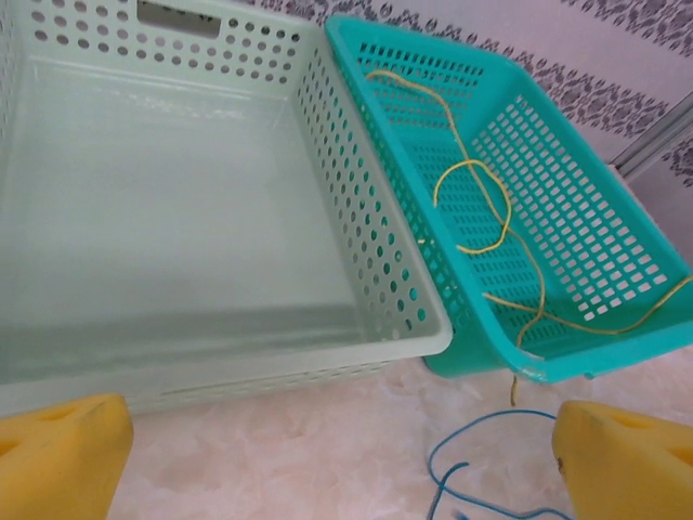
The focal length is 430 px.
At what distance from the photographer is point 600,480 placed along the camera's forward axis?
0.260ft

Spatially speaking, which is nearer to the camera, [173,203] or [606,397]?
[173,203]

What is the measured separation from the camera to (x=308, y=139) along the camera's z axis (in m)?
0.413

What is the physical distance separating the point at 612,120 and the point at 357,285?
59.3 cm

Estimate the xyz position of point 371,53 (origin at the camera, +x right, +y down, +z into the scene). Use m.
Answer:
(0.032, -0.203, 0.409)

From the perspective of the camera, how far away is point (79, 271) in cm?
26.8

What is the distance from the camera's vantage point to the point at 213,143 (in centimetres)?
37.5

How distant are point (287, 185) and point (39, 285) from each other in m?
0.201

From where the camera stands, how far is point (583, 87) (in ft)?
1.975

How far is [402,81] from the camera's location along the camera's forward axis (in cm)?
43.3

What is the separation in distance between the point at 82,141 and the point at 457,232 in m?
0.341

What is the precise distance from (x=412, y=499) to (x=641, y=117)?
0.716 metres

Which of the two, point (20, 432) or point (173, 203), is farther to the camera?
point (173, 203)

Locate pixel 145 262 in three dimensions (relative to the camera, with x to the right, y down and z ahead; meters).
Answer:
(-0.131, -0.001, 0.288)

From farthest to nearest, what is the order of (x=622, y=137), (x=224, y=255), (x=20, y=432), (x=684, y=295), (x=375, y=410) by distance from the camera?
1. (x=622, y=137)
2. (x=684, y=295)
3. (x=224, y=255)
4. (x=375, y=410)
5. (x=20, y=432)

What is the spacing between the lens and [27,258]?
10.22 inches

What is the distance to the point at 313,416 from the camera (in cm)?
27.5
